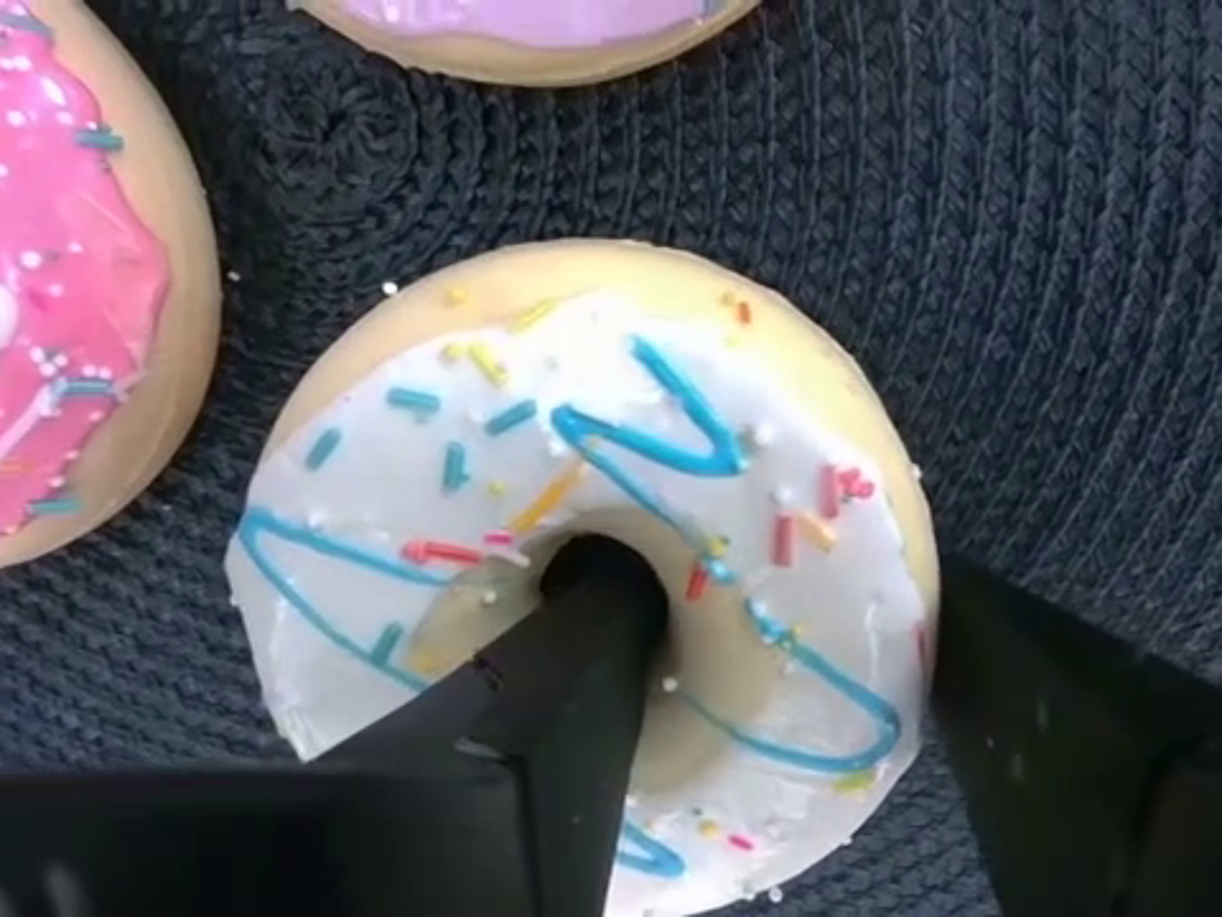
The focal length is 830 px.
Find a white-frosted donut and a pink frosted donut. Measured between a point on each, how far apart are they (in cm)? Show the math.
White-frosted donut: at (584, 385), depth ≈ 7.4 cm
Pink frosted donut: at (64, 276), depth ≈ 8.3 cm
Difference in the image plane ≈ 5.6 cm
Depth difference = 8.3 − 7.4 = 0.9 cm
Distance = √(difference in the image plane² + depth difference²) = √(5.6² + 0.9²) = 5.7 cm
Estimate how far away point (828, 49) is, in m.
0.10
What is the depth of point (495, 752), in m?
0.06
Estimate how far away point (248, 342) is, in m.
0.11
